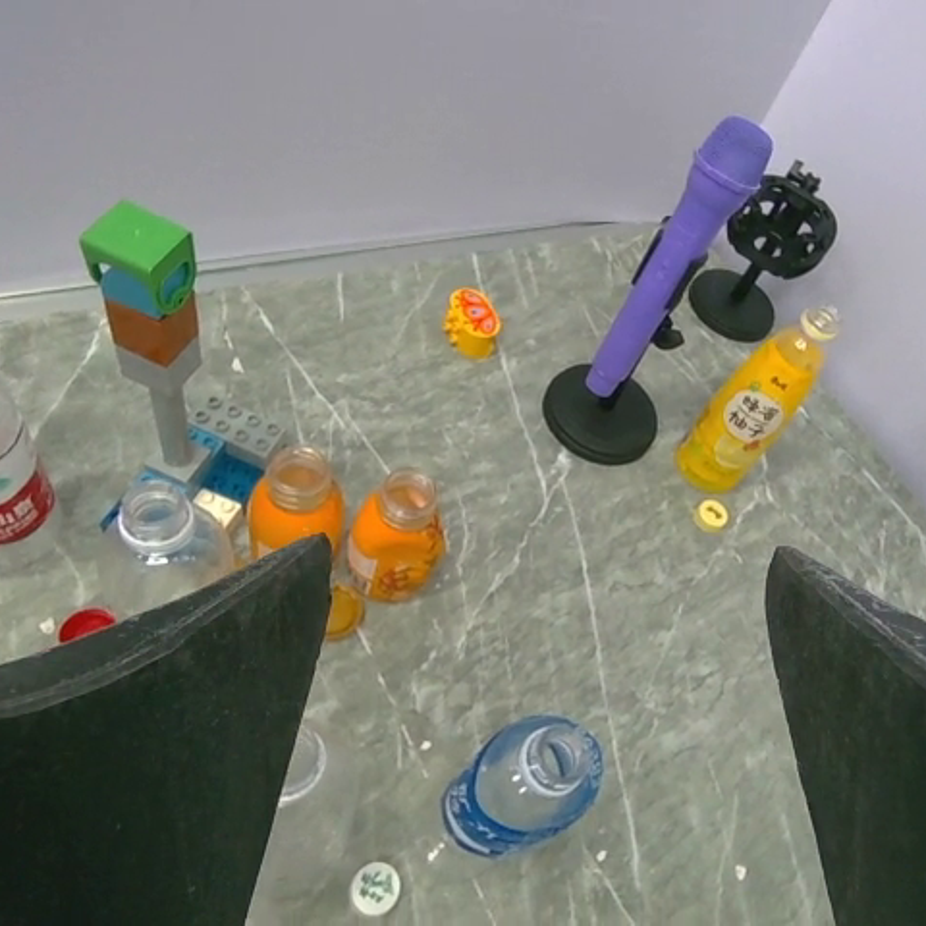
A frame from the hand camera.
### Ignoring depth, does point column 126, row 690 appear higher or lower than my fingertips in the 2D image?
Lower.

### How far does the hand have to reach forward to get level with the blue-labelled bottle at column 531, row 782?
1.1 in.

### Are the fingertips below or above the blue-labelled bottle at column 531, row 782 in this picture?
Above.

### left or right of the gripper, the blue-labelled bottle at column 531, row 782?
Left.

